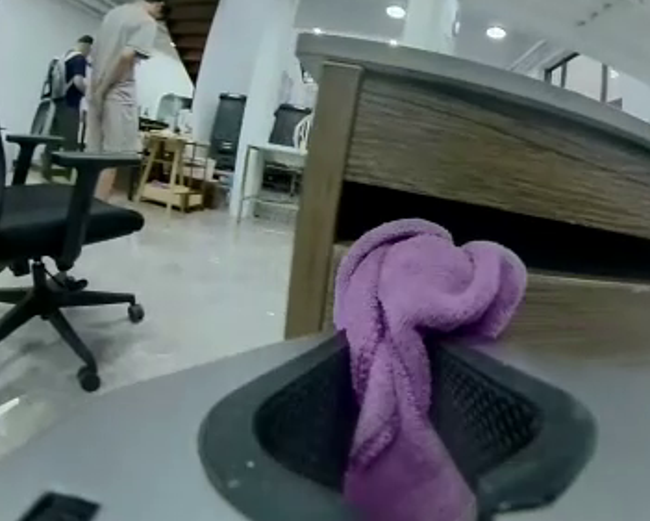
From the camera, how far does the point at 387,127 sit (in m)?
0.112

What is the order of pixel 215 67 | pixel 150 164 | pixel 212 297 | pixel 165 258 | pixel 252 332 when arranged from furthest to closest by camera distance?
pixel 215 67, pixel 150 164, pixel 165 258, pixel 212 297, pixel 252 332

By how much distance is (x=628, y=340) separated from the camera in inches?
4.58

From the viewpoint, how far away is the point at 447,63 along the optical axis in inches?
3.79

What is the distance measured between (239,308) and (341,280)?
51.92 inches

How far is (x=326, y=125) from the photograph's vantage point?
0.116 metres

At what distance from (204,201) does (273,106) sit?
4.198ft

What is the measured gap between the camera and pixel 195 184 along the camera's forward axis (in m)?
2.922

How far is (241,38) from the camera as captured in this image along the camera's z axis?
2667mm

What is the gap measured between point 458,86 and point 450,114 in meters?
0.014

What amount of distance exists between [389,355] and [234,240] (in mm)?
2271

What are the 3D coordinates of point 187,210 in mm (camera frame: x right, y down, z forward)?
(-1401, -458, 2763)

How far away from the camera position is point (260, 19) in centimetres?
255.0

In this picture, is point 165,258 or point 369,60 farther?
point 165,258

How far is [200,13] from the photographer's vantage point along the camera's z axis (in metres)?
2.846

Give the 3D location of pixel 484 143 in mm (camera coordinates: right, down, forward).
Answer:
(72, -52, 106)

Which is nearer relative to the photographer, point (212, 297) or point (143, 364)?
point (143, 364)

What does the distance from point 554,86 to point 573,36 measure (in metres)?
3.814

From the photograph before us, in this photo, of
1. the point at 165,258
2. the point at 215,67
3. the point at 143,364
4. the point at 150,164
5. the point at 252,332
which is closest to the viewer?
the point at 143,364

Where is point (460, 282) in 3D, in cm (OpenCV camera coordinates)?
(4.6, 0.9, 9.0)

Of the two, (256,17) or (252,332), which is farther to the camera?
(256,17)

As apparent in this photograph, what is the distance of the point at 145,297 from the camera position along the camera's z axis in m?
1.248

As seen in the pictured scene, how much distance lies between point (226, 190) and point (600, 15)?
180.15 inches
